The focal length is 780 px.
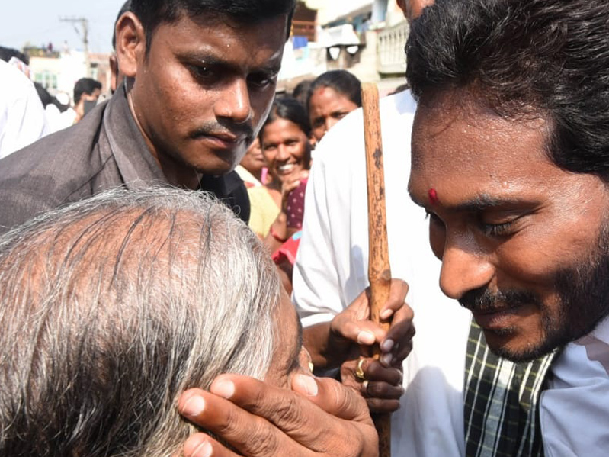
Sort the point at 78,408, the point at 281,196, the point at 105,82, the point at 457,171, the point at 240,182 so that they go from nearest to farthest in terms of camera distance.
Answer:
the point at 78,408, the point at 457,171, the point at 240,182, the point at 281,196, the point at 105,82

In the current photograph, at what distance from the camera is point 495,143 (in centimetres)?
174

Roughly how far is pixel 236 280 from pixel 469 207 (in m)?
0.57

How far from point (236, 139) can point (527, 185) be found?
1.22 metres

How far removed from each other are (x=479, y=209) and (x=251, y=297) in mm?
562

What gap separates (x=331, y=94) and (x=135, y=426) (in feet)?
18.2

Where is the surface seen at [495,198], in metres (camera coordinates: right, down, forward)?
(0.43, -0.07, 1.73)

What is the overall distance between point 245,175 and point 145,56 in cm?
540

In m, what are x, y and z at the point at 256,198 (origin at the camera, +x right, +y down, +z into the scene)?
(-0.42, -0.26, 6.99)

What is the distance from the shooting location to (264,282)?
65.4 inches

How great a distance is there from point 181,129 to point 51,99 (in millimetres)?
7592

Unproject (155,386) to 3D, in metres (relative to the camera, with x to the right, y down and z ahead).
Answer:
(-0.27, 0.29, 1.45)

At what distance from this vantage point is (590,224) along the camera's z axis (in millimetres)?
1726

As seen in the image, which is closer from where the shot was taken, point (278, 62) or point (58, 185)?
point (58, 185)

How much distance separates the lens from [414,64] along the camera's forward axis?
194cm

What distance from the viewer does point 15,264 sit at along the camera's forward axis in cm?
153

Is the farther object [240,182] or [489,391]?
[240,182]

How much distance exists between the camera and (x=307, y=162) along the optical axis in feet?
23.0

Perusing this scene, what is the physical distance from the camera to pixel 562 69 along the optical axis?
5.55 ft

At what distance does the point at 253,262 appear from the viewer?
1.65m

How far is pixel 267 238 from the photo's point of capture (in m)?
6.34

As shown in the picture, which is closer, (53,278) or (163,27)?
(53,278)

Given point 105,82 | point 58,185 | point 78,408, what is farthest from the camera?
point 105,82
